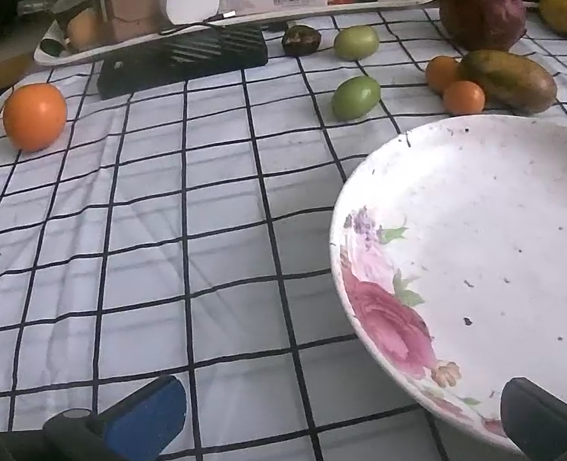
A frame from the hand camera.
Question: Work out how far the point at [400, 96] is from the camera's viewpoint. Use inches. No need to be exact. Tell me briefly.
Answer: The depth of the point at [400, 96] is 14 in.

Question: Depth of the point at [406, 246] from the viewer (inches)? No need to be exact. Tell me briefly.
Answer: The range from the camera to the point at [406, 246] is 9 in.

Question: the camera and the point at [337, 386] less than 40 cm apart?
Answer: Yep

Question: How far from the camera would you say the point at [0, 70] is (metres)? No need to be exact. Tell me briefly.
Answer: The point at [0, 70] is at a depth of 0.73 m.

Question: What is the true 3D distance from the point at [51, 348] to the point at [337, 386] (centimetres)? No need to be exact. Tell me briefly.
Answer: distance from the point at [51, 348] to the point at [337, 386] is roughly 14 cm

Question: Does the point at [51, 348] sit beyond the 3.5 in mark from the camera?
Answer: Yep

